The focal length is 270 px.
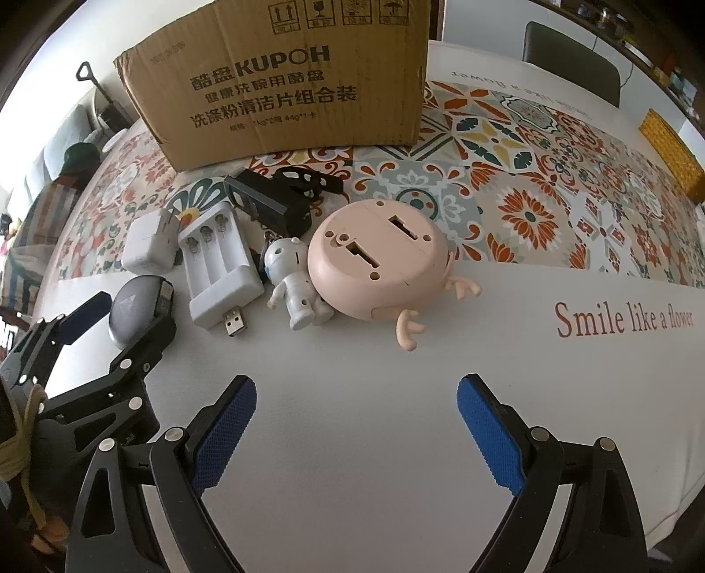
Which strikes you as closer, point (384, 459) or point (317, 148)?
point (384, 459)

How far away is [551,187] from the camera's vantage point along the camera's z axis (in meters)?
0.18

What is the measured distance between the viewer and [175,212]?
193 mm

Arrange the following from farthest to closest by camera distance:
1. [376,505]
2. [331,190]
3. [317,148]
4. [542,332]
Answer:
[317,148]
[331,190]
[542,332]
[376,505]

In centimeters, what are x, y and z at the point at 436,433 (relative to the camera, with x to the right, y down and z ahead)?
(4.1, 6.7, 12.5)

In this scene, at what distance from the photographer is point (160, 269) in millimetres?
161

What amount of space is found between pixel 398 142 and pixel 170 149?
0.21 m

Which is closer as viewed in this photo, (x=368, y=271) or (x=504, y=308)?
(x=368, y=271)

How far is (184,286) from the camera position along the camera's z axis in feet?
0.54

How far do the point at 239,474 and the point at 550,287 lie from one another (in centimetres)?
22.5

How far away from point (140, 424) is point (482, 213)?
0.773 feet

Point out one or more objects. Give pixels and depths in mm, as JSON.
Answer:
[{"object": "pink round toy", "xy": [379, 260], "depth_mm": 120}, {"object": "small white figurine", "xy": [295, 282], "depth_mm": 135}]

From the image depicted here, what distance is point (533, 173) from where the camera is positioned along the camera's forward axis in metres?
0.19

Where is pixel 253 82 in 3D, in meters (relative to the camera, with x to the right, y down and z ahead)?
(-0.073, -0.156, 0.134)

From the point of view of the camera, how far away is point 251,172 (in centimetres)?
16.5

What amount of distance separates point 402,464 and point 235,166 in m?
0.26

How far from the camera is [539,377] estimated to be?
0.425 feet

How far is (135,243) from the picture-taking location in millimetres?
148
